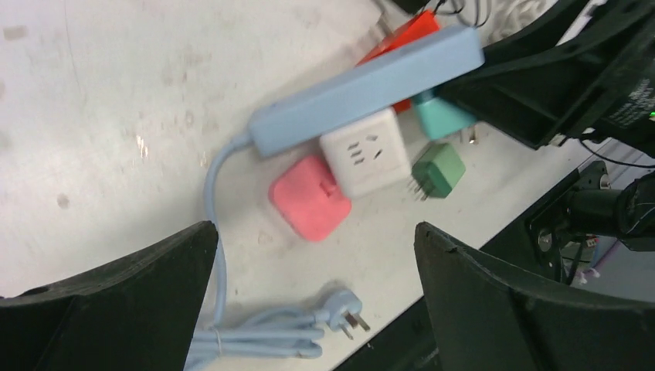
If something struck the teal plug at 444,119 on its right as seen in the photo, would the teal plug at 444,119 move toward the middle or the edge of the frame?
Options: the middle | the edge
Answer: the middle
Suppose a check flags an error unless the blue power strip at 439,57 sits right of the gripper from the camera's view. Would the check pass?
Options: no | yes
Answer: yes
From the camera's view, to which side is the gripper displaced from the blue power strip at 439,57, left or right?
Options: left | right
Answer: left
